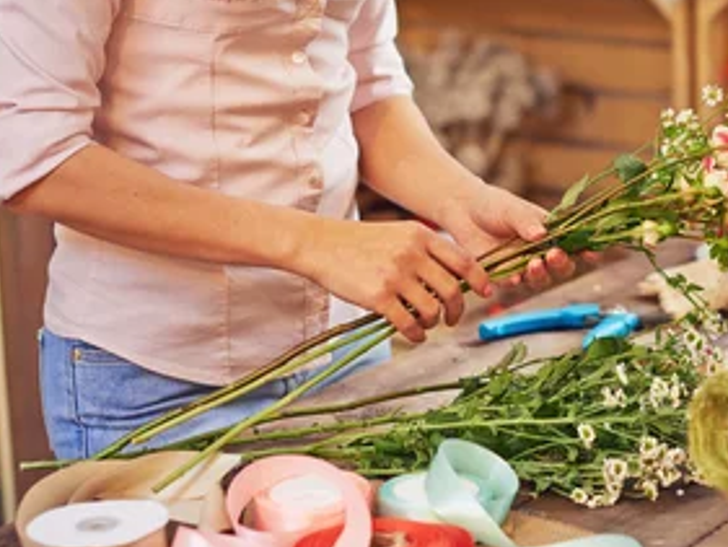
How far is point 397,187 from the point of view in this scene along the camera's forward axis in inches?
76.4

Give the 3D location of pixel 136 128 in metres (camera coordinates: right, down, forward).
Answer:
(-0.20, -0.13, 1.77)

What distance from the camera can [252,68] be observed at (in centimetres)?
177

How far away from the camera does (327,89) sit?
1843mm

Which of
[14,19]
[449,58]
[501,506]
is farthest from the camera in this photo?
[449,58]

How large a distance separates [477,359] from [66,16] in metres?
0.48

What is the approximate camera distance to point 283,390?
5.83 ft

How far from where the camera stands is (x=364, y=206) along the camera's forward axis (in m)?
4.21

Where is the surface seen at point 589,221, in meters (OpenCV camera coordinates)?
(0.18, -0.04, 1.59)

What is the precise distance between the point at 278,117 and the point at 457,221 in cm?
19

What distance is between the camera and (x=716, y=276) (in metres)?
1.95

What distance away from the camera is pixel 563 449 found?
60.1 inches

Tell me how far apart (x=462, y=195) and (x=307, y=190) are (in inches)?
5.6

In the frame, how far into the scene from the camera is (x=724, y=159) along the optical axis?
5.01ft

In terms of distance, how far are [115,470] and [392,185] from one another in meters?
0.58

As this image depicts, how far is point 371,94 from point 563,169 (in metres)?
2.61

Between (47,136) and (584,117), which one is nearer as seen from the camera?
(47,136)

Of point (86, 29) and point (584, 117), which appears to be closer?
point (86, 29)

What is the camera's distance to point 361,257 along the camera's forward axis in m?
1.58

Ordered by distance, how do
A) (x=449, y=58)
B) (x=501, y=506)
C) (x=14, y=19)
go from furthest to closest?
(x=449, y=58) → (x=14, y=19) → (x=501, y=506)

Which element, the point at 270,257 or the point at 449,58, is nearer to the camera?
the point at 270,257

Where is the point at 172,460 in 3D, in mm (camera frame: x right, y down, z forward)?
(-139, 135, 1487)

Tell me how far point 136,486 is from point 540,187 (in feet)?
10.6
